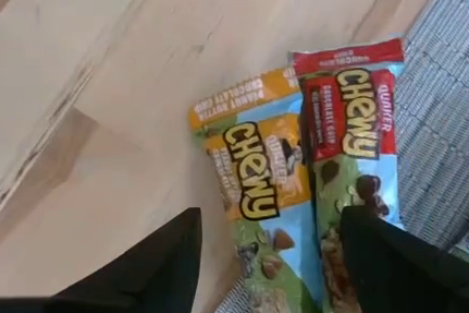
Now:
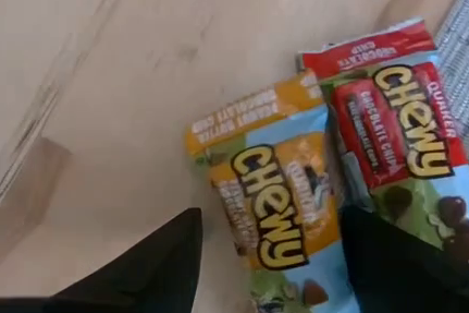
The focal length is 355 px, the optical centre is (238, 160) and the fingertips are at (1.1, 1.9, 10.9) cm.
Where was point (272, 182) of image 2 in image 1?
[254, 151]
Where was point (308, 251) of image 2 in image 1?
[279, 206]
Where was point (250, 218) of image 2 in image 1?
[235, 179]
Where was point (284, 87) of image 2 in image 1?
[269, 78]
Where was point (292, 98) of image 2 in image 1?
[274, 87]
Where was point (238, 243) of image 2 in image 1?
[226, 200]
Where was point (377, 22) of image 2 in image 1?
[352, 31]
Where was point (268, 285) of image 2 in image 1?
[246, 232]
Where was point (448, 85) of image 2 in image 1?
[408, 87]
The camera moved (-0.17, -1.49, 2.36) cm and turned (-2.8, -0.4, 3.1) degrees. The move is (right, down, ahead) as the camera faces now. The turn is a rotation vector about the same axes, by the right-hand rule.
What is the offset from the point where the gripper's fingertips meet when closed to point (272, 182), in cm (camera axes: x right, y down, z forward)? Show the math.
Match in image 1: (254, 151)
Lens distortion: small
With the camera's turn undone = (254, 151) rotated by (2.8, 0.4, -3.1) degrees = (256, 133)
Parallax in y = 133 - 182 = -49 px
Pixels from centre = 133 - 160 = -27 px
Depth = (focal length * move down - pixels from centre * move ahead) / parallax = (355 * (-1.49) - (-27) * 2.36) / (-49) = (-528.95 - (-63.72)) / (-49) = -465.23 / (-49) = 9.5 cm
Right of the camera = (x - centre x) * depth / focal length = (272 - 238) * 9.5 / 355 = 0.9 cm
Down from the camera = (y - centre y) * depth / focal length = (182 - 160) * 9.5 / 355 = 0.6 cm
Offset = (right, down, depth) - fingertips = (0.9, 0.6, 9.5) - (1.1, 1.9, 10.9) = (-0.2, -1.3, -1.4) cm
Is that point where the fingertips would close? maybe
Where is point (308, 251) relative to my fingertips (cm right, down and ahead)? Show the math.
Match in image 1: (279, 206)
Lens distortion: small
With the camera's turn undone = (279, 206) rotated by (2.8, 0.4, -3.1) degrees = (283, 186)
Parallax in y = 186 - 251 = -65 px
Pixels from centre = 186 - 160 = 26 px
Depth = (focal length * move down - pixels from centre * move ahead) / parallax = (355 * (-1.49) - 26 * 2.36) / (-65) = (-528.95 - 61.36) / (-65) = -590.31 / (-65) = 9.1 cm
Right of the camera = (x - centre x) * depth / focal length = (308 - 238) * 9.1 / 355 = 1.8 cm
Down from the camera = (y - centre y) * depth / focal length = (251 - 160) * 9.1 / 355 = 2.3 cm
Offset = (right, down, depth) - fingertips = (1.8, 2.3, 9.1) - (1.1, 1.9, 10.9) = (0.7, 0.4, -1.8) cm
Is that point where the fingertips would close? yes
